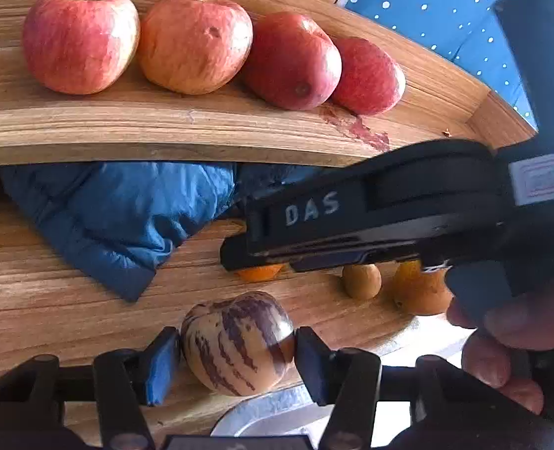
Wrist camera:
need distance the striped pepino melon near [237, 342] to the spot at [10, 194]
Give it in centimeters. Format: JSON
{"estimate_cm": 14.2}

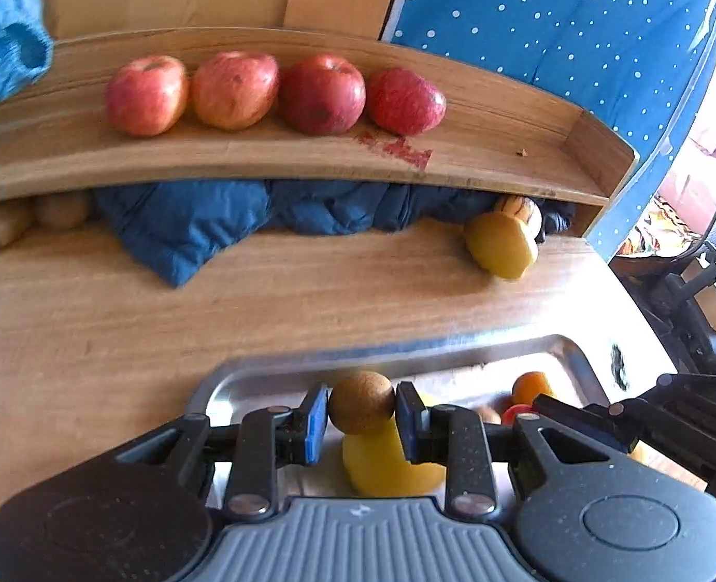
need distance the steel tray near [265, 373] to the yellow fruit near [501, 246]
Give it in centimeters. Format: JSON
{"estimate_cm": 21.3}

